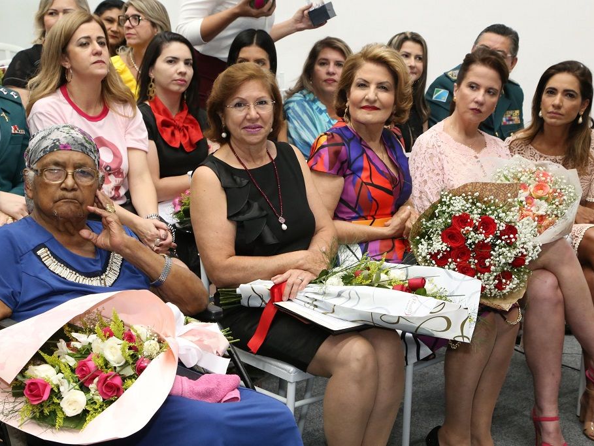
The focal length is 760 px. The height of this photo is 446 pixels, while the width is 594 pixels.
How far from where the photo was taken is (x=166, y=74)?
3806mm

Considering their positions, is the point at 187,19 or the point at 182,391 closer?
the point at 182,391

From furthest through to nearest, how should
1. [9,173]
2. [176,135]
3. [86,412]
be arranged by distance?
[176,135] → [9,173] → [86,412]

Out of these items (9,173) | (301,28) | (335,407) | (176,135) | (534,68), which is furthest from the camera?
(534,68)

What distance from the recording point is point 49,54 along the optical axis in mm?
3236

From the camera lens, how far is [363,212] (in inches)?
129

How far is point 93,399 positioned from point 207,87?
2779 mm

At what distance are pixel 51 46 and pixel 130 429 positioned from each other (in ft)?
6.51

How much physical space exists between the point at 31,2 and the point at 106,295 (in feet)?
19.3

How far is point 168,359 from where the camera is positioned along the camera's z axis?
206cm

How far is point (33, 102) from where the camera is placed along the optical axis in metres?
3.17

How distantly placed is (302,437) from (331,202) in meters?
1.02

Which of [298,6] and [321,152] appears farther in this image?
[298,6]

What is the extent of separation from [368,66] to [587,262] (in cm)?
143

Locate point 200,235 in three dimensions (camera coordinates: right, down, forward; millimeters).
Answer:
(-358, 45, 2794)

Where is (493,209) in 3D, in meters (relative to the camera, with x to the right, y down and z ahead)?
(0.74, -0.05, 2.85)

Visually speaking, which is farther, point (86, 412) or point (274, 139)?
point (274, 139)

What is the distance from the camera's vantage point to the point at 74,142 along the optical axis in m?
2.44

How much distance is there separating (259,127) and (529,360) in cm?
154

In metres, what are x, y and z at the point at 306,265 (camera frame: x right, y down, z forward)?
(0.04, 0.16, 2.84)

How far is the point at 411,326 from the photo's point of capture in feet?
8.32

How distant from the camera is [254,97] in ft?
9.67

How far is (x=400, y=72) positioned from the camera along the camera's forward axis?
11.0ft
